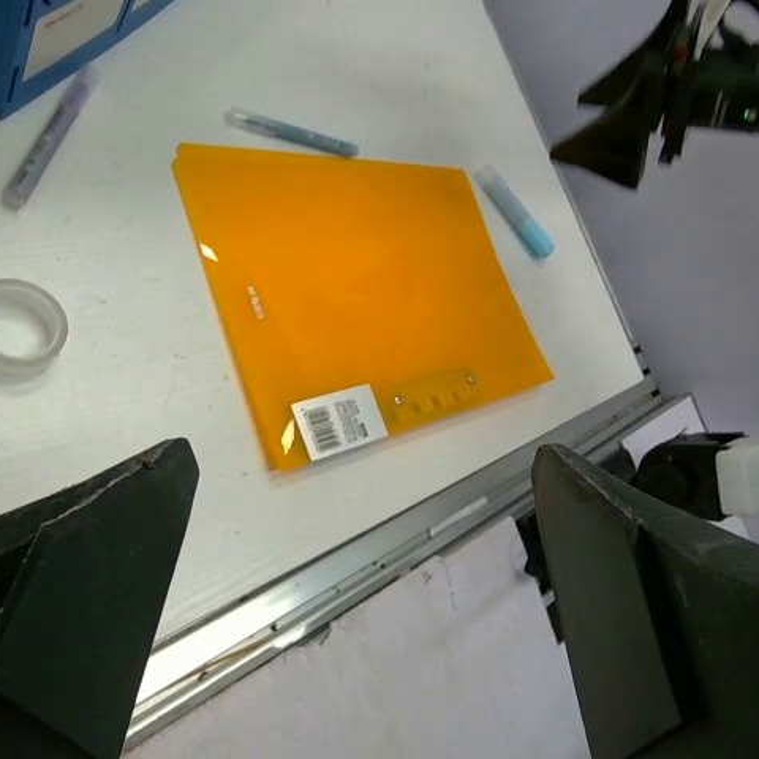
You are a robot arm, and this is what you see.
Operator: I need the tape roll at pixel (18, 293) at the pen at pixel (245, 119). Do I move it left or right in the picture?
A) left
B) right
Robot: B) right
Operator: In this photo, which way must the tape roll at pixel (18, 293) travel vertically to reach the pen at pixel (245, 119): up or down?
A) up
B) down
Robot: A) up
